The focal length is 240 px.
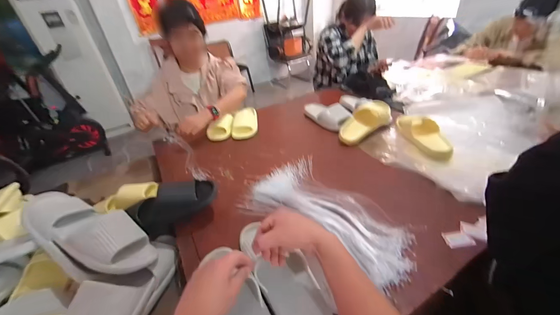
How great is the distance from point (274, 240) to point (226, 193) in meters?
0.34

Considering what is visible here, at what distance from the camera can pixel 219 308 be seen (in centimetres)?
34.0

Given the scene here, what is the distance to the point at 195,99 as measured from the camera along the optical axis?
3.847ft

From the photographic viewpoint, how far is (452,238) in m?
0.55

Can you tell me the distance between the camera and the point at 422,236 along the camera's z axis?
53.4 cm

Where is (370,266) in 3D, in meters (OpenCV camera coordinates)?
(0.178, 0.215, 0.485)

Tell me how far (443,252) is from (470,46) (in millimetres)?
1713

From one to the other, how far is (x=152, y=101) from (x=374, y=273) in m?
1.16

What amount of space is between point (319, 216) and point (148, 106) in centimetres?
99.6

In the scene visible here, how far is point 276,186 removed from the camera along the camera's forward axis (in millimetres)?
718

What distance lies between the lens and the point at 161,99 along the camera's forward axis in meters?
1.17

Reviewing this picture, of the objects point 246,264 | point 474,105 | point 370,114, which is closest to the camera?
point 246,264

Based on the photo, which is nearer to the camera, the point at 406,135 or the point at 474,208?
the point at 474,208

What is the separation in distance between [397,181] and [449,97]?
2.258 feet

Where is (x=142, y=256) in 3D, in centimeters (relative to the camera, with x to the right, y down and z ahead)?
(-30.8, 22.1, 54.9)

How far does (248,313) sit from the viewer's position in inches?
16.85

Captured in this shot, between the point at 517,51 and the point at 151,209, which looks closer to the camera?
the point at 151,209

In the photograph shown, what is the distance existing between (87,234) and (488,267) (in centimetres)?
81.8

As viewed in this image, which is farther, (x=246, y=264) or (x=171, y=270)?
(x=171, y=270)

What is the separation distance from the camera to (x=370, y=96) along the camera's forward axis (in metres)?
1.21

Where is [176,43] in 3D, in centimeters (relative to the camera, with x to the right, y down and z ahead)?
(-45.3, -49.8, 106.0)

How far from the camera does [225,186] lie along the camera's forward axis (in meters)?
0.76

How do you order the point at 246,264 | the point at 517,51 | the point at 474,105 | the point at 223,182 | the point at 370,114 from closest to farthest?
the point at 246,264 → the point at 223,182 → the point at 370,114 → the point at 474,105 → the point at 517,51
